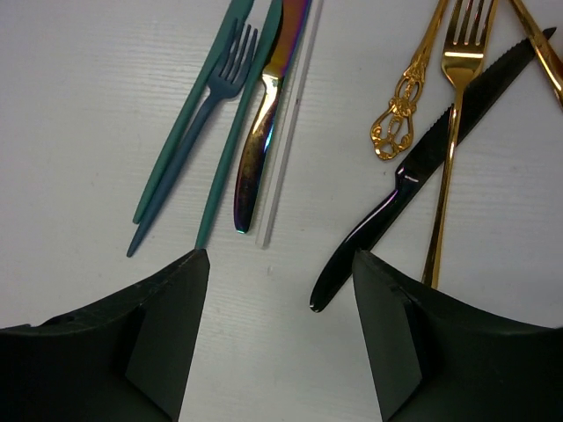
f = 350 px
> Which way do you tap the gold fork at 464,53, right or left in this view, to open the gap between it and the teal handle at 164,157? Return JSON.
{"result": "right"}
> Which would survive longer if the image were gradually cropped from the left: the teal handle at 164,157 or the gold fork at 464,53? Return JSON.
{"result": "the gold fork"}
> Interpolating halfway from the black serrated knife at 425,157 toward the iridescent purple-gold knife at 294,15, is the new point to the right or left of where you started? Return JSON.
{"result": "left"}
